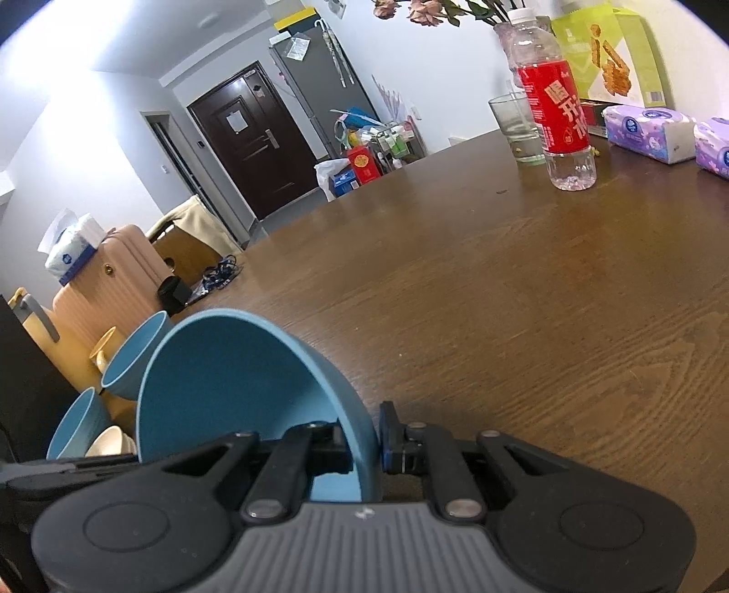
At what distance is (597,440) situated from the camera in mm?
146

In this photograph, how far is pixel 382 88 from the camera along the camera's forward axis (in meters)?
1.976

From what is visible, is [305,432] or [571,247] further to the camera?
[571,247]

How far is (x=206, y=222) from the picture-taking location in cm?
83.1

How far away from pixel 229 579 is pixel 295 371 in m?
0.144

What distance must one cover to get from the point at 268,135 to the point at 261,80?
0.870m

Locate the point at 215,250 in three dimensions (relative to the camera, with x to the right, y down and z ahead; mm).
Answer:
(-426, -221, 868)

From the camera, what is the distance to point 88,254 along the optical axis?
536 mm

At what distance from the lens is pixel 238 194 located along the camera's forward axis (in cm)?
454.3

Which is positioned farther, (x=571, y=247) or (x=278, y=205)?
(x=278, y=205)

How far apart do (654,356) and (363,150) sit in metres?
1.988

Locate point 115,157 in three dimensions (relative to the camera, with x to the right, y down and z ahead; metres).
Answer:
(-2.142, -1.463, 2.005)

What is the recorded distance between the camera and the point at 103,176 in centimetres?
205.0

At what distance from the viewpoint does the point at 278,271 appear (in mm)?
540

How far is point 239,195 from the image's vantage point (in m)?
4.555

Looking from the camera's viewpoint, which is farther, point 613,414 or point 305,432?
point 613,414

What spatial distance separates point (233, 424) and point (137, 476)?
5.29 inches

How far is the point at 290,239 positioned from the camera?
0.640 meters

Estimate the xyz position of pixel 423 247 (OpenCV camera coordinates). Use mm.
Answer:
(66, -95, 382)

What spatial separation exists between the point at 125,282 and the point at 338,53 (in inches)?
114.79

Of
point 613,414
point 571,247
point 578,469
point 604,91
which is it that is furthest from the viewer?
point 604,91

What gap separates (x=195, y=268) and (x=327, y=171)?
1.601m

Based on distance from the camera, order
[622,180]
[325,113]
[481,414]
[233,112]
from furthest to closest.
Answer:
[233,112] > [325,113] > [622,180] > [481,414]
